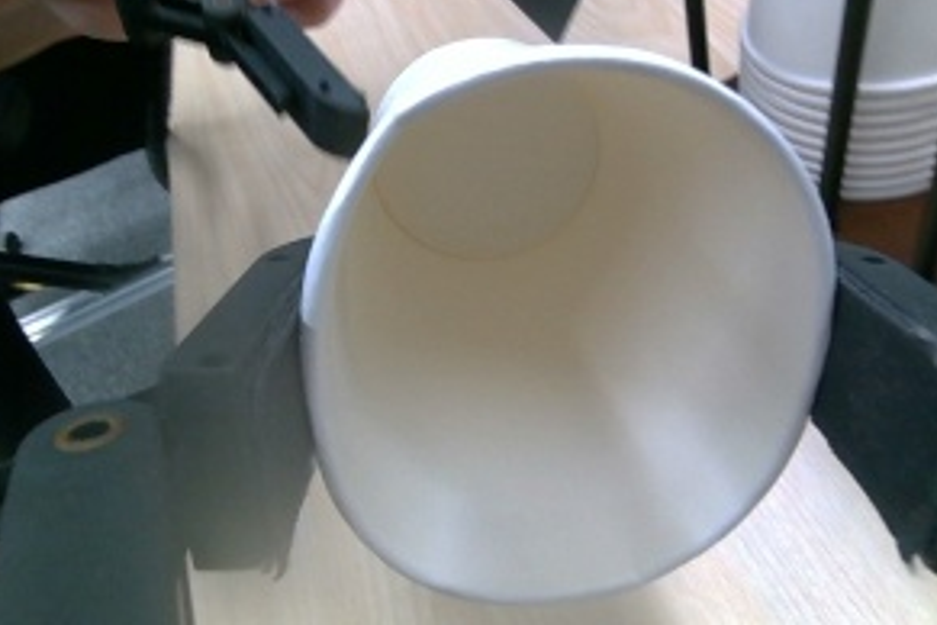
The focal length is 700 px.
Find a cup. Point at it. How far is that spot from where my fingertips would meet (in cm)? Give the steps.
Where the fingertips would meet: pixel (559, 278), depth ≈ 11.2 cm
Cup: pixel (568, 291), depth ≈ 14.3 cm
Ahead = object depth - fingertip depth = 14.3 - 11.2 = 3.1 cm
Right of the fingertips ≈ 0.4 cm
Down from the fingertips ≈ 0.4 cm
Distance = √(ahead² + right² + down²) = √(3.1² + 0.4² + 0.4²) = 3.2 cm
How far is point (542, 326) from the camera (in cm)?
13.6
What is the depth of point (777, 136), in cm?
7.8
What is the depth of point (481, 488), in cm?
9.6
